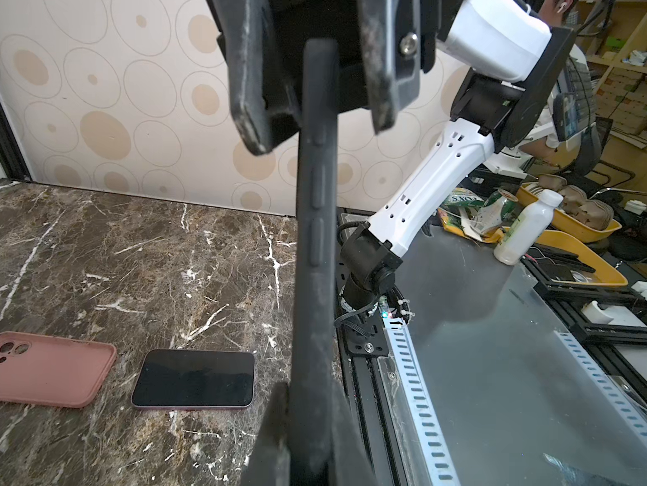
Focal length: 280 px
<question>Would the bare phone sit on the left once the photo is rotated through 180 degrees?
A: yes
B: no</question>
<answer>B</answer>
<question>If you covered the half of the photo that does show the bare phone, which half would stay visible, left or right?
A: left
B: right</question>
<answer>B</answer>
